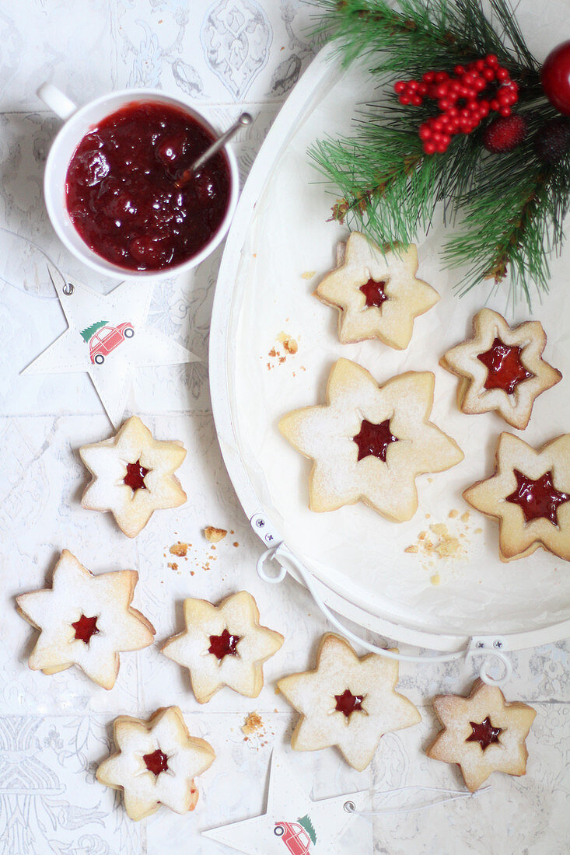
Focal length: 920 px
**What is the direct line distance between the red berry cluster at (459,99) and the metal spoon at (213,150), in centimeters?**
My estimate is 13.0 cm.

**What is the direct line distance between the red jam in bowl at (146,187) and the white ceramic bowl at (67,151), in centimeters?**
My estimate is 4.8 cm.

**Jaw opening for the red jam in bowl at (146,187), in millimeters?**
roughly 91 mm

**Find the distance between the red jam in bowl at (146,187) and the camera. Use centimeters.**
Roughly 48.8 cm.

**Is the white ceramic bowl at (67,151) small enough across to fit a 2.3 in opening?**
No

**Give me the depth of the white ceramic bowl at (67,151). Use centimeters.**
I'd estimate 49.3 cm.

